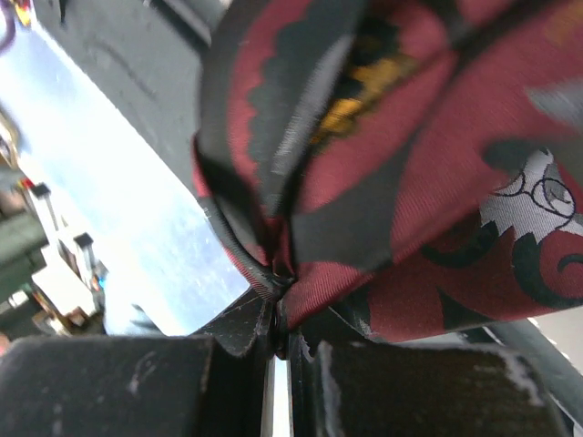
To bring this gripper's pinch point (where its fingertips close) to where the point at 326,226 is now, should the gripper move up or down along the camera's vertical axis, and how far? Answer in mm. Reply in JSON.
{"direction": "up", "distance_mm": 19}

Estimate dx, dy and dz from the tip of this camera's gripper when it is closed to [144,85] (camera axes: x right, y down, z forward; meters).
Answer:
(-0.102, -0.119, 0.107)

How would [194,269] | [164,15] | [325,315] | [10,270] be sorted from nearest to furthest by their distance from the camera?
[325,315] < [164,15] < [194,269] < [10,270]

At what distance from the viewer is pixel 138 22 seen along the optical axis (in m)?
0.227

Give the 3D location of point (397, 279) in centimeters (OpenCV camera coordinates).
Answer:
(4.1, 2.2, 13.8)

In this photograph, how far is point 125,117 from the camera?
29.8 centimetres

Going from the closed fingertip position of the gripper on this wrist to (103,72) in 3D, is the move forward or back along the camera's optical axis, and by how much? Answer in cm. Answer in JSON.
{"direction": "forward", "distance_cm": 13.0}

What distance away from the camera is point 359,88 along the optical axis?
0.333 feet

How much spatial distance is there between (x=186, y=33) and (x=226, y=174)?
145 mm

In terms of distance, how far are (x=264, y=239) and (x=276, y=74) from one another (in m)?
0.049

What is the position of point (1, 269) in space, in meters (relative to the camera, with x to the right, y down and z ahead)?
(-4.046, 0.663, 4.917)

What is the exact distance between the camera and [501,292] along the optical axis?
0.126 m

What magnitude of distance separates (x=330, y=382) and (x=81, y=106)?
0.404m

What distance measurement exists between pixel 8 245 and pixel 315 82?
21.008 feet

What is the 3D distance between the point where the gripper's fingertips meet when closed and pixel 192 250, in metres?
0.241

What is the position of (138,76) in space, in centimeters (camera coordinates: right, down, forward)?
(-11.0, -10.4, 25.5)

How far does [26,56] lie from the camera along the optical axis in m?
0.373

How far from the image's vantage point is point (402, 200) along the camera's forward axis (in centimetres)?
9.5

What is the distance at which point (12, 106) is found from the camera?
1.636 feet

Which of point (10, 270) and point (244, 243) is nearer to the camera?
point (244, 243)

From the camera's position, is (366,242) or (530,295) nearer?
(366,242)

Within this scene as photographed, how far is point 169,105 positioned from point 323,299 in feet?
0.682

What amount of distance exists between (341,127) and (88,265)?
0.722 metres

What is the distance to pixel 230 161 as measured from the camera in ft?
0.366

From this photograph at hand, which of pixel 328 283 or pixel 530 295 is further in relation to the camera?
pixel 530 295

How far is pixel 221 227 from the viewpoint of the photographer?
0.114m

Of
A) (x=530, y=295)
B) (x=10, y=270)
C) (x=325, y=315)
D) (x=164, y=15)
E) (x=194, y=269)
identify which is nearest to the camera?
(x=325, y=315)
